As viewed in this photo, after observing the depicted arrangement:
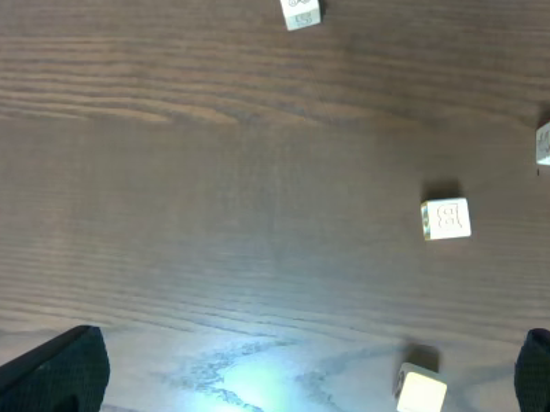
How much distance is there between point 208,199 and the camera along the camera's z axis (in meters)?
0.393

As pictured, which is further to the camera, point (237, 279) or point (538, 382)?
point (237, 279)

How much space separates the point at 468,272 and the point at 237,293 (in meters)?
0.191

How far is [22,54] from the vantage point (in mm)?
433

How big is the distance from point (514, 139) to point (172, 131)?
0.295 meters

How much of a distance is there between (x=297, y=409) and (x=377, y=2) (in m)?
0.356

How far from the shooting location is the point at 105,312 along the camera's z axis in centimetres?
39.7

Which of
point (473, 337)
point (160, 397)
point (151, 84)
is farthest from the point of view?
point (151, 84)

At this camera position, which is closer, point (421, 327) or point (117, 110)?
point (421, 327)

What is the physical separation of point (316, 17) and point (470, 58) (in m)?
0.138

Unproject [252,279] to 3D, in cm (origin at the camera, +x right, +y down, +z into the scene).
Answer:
(-1.8, 6.2, 38.1)

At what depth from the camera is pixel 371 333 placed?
1.189ft

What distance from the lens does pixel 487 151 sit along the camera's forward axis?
0.361 m

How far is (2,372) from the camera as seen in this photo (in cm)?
7.6

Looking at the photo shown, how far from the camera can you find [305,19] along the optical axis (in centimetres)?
38.2

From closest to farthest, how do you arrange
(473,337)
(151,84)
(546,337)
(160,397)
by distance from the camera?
(546,337), (473,337), (160,397), (151,84)

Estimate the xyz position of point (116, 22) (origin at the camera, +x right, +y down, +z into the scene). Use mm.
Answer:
(-148, -172, 422)

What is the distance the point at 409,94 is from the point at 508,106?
84 mm

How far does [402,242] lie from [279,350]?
135 millimetres

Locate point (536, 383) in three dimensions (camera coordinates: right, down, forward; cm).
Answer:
(5.0, 3.4, 8.3)

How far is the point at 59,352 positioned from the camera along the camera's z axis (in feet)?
0.281

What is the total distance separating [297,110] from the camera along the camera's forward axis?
0.389 m

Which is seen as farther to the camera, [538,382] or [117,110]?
[117,110]
